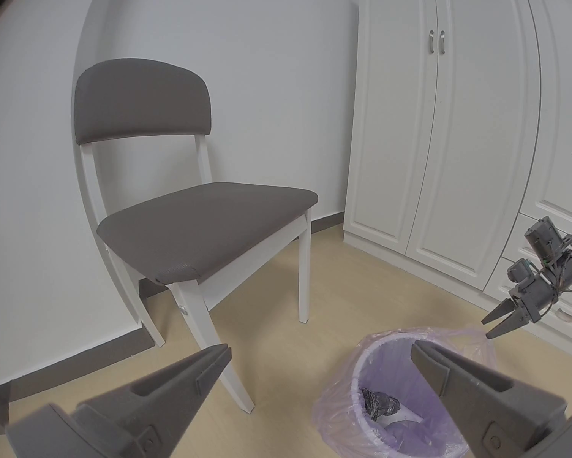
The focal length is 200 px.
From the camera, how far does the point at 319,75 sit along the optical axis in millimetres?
909

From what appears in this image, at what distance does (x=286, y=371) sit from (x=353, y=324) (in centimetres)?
28.1

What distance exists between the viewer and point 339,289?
776 millimetres

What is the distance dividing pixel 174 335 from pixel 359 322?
0.646 metres

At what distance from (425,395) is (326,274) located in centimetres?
64.4

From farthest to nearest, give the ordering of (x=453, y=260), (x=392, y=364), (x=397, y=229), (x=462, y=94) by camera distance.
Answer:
(x=397, y=229) → (x=453, y=260) → (x=462, y=94) → (x=392, y=364)

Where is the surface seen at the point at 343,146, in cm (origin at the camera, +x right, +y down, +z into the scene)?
(36.3, -54.2, 120.3)

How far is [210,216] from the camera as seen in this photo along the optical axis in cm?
30.9

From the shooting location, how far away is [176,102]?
45.8cm

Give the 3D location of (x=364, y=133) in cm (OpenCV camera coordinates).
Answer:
(36.7, -47.4, 86.0)

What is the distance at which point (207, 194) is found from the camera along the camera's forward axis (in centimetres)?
44.4

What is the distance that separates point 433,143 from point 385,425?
0.917m

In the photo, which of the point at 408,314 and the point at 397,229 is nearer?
the point at 408,314

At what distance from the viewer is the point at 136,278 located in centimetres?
67.4

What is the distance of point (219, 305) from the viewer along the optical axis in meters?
0.715

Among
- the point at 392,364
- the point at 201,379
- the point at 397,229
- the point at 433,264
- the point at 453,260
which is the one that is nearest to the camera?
the point at 201,379

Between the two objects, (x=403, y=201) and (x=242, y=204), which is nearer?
(x=242, y=204)

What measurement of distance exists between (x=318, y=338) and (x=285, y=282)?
0.315m

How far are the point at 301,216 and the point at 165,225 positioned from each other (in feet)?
0.926

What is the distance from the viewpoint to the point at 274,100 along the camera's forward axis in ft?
2.758

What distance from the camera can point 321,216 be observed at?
129.1 centimetres

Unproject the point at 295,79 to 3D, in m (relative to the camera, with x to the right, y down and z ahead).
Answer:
(0.023, -0.742, 0.851)
